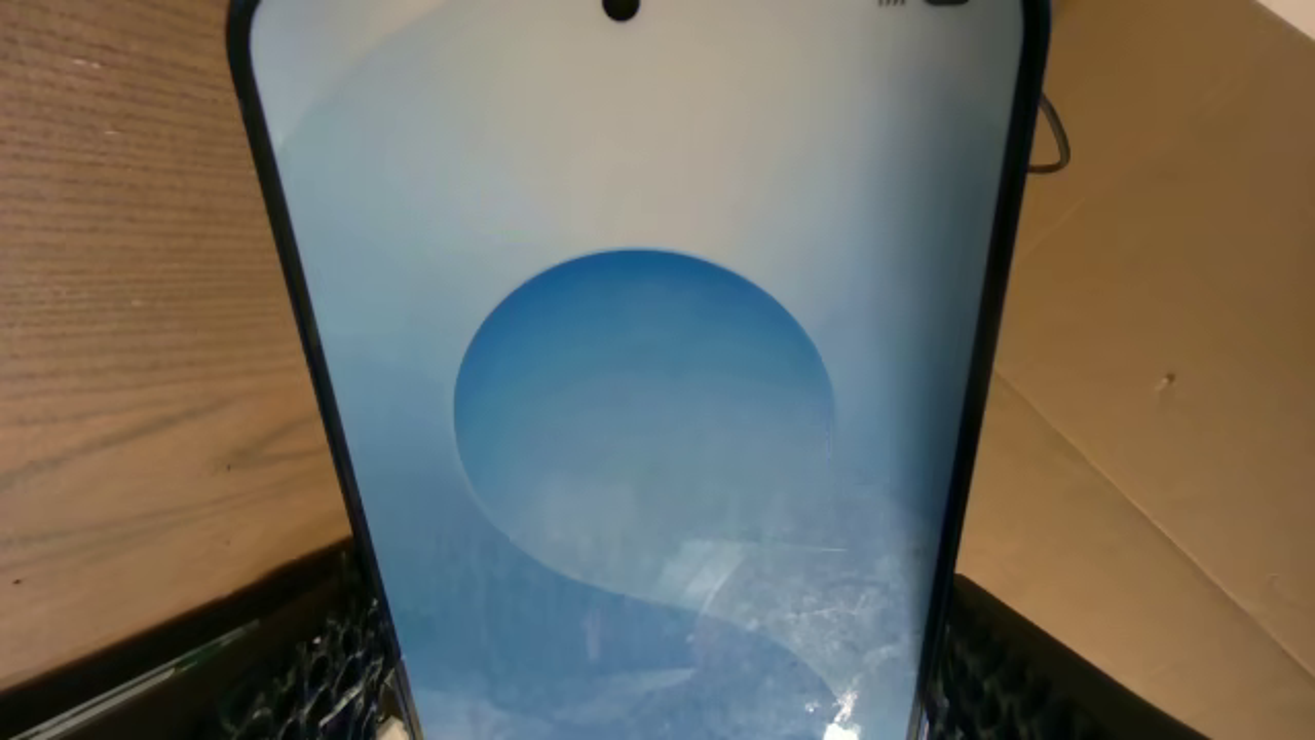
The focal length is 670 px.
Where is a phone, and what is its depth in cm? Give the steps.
Pixel: (646, 212)
Endpoints: (313, 370), (989, 370)
Apparent span = 989 − 313 = 676 px
Actual span ≈ 7.6 cm
Depth = focal length × actual span / apparent span = 670 × 7.6 / 676 = 7.5 cm
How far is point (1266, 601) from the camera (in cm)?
67.6
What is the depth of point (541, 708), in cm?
9.4
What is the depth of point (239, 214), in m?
0.189
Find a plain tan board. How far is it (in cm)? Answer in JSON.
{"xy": [1065, 551], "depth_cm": 76.4}
